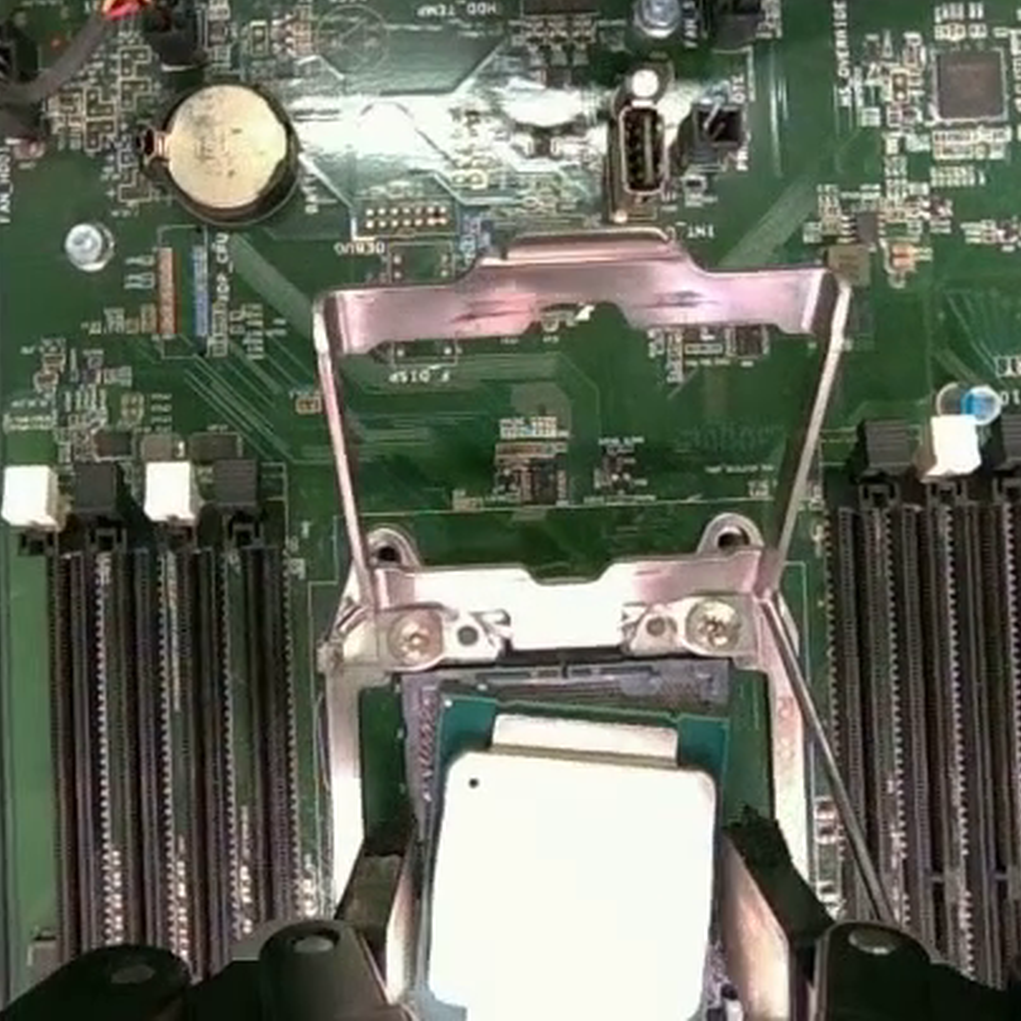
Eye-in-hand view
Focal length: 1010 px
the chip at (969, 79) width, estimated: 1.1 centimetres.
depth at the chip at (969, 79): 16.5 centimetres.
